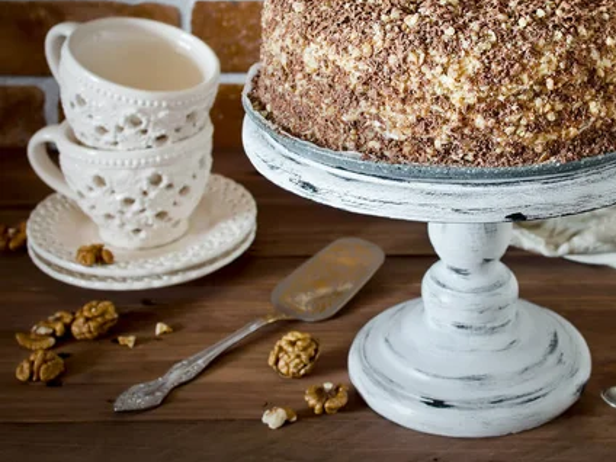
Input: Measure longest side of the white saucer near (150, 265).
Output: 15.2 cm
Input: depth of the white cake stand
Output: 101.1 cm
